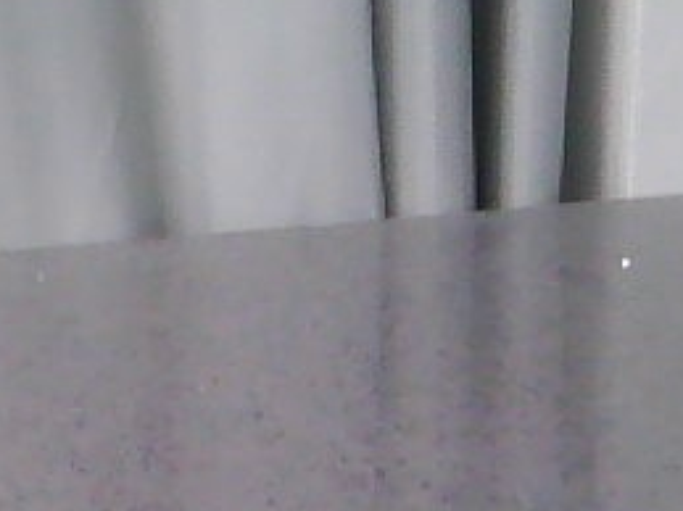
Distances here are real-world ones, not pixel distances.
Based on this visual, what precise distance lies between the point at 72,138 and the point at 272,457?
32.1cm

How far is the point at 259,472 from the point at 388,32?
34.7 cm

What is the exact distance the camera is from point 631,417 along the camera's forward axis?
44.8 centimetres

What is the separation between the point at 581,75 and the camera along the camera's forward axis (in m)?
0.74

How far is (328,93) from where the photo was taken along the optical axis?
696 millimetres

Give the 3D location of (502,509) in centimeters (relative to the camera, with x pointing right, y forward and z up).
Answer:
(4.6, 38.2, -7.4)

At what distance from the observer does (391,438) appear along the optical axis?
43.3 cm

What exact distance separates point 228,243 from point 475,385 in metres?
0.24

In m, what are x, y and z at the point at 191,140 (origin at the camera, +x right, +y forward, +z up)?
(-0.082, 0.708, 0.063)

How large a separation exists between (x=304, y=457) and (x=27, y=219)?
0.33m

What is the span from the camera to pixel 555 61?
71.9cm

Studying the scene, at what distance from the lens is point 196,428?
1.467 ft

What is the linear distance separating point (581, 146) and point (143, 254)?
0.25 metres

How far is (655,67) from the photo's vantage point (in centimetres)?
72.6

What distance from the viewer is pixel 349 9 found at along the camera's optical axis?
684 mm

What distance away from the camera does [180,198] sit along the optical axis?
0.72 metres

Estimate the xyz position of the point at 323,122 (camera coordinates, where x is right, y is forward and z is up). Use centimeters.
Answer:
(-1.0, 70.1, 7.1)
